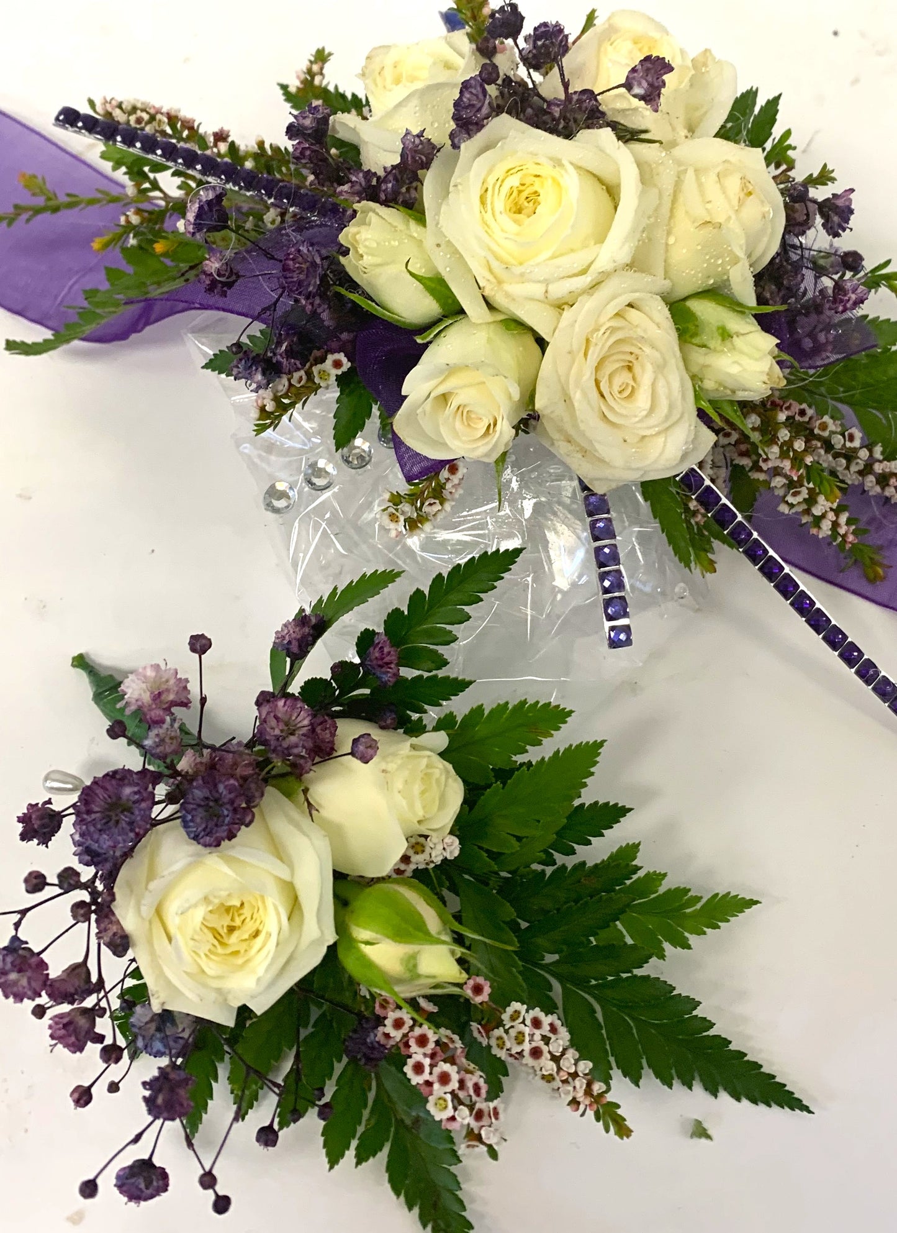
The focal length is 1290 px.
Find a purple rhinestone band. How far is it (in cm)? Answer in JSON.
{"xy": [184, 157], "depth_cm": 25.8}
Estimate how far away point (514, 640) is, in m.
0.299
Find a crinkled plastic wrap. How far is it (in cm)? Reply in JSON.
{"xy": [477, 523], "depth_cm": 29.8}
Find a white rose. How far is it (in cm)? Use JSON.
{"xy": [229, 911], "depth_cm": 22.0}
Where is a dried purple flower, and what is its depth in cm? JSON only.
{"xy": [112, 815], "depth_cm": 21.6}
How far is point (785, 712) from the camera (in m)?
0.307
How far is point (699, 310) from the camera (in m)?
0.229
